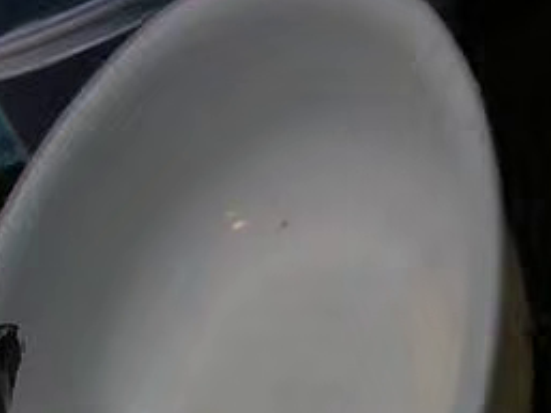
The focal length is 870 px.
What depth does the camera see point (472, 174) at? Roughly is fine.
10 cm
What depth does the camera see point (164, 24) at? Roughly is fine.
18 cm
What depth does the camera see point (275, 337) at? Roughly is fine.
17 cm
